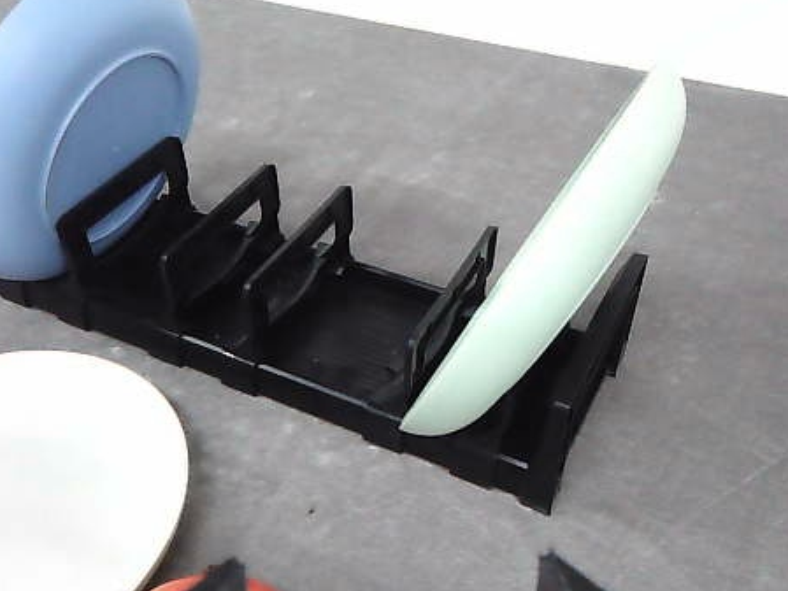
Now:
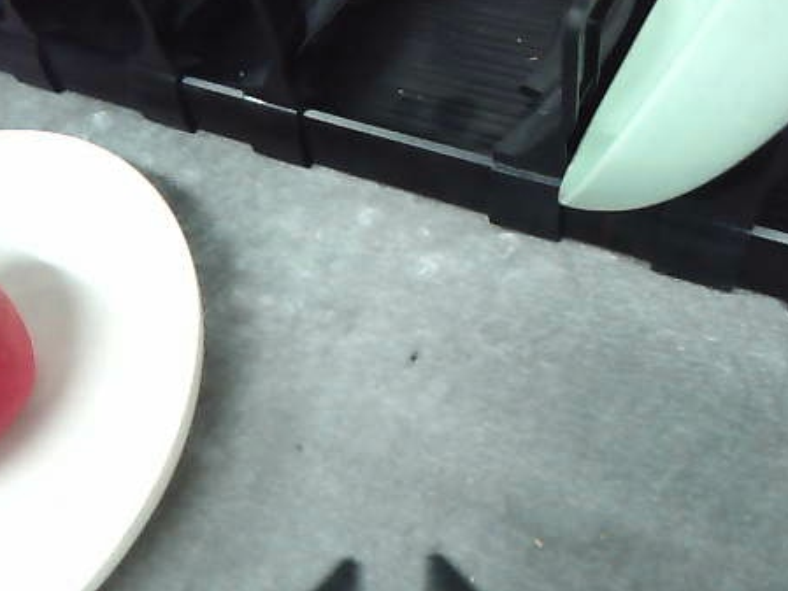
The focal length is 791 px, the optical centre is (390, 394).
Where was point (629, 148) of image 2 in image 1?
[425, 405]
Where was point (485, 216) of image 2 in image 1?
[359, 435]
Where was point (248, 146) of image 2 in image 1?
[217, 379]
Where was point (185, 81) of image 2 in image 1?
[184, 338]
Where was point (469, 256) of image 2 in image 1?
[349, 457]
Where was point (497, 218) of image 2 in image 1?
[366, 436]
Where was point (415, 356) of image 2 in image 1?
[312, 510]
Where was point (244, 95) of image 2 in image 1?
[223, 351]
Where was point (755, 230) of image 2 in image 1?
[499, 455]
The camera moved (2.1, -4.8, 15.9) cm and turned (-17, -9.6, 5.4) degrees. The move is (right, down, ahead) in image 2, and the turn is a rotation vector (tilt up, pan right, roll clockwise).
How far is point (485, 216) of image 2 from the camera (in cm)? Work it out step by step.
Match in image 1: (359, 435)
Lens distortion: small
Without the rotation = (359, 435) rotated by (17, 9.6, -5.4) degrees = (487, 192)
Parallax in y = 192 − 216 = -24 px
Pixels from centre = 192 − 394 = -202 px
Depth = (focal length × move down − pixels from centre × move ahead) / parallax = (791 × (-4.8) − (-202) × 15.9) / (-24) = (-3796.8 − (-3211.8)) / (-24) = -585 / (-24) = 24.4 cm
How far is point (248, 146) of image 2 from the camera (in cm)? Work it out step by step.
Match in image 1: (217, 379)
Lens distortion: small
Without the rotation = (217, 379) rotated by (17, 9.6, -5.4) degrees = (336, 150)
Parallax in x = 336 − 248 = 88 px
Pixels from centre = 336 − 390 = -54 px
Depth = (focal length × move right − pixels from centre × move ahead) / parallax = (791 × 2.1 − (-54) × 15.9) / 88 = (1661.1 − (-858.6)) / 88 = 2519.7 / 88 = 28.6 cm
